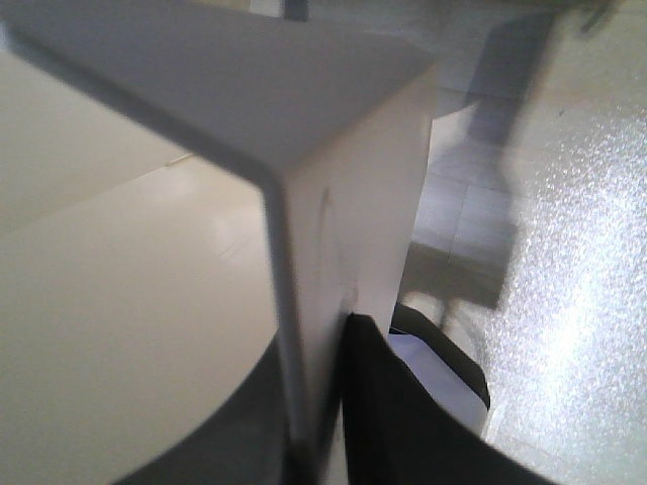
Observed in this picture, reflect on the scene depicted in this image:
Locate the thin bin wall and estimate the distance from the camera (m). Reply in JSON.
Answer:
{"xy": [344, 193], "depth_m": 0.103}

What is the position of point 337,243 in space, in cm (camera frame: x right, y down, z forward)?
(0.3, 0.4, 10.5)

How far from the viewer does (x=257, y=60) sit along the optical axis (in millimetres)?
129

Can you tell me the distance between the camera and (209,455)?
2.57 inches

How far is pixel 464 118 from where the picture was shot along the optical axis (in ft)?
2.48

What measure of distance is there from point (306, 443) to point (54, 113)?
372mm

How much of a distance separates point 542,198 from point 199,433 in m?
0.72

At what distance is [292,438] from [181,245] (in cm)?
34.7

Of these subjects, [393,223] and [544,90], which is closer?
[393,223]

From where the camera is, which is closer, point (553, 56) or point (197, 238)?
point (197, 238)

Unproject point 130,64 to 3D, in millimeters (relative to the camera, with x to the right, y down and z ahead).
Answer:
(-39, -32, 102)

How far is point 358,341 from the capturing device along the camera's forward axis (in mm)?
102

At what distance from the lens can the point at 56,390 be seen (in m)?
0.26

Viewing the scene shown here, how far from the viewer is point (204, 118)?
0.09m

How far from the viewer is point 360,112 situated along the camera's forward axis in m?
0.10

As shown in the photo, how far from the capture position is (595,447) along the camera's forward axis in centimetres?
70.2

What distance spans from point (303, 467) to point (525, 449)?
769 millimetres

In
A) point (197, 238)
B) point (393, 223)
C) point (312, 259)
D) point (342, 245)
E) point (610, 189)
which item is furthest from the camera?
point (610, 189)
